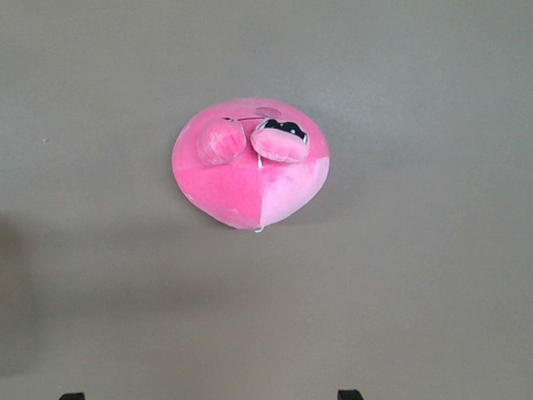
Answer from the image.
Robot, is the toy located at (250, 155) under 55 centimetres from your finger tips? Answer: Yes
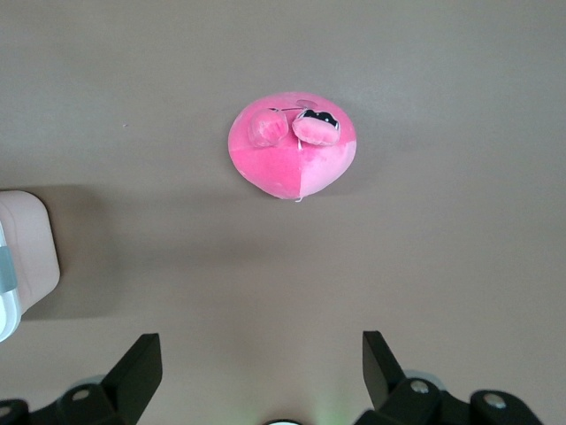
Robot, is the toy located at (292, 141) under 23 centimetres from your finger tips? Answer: No
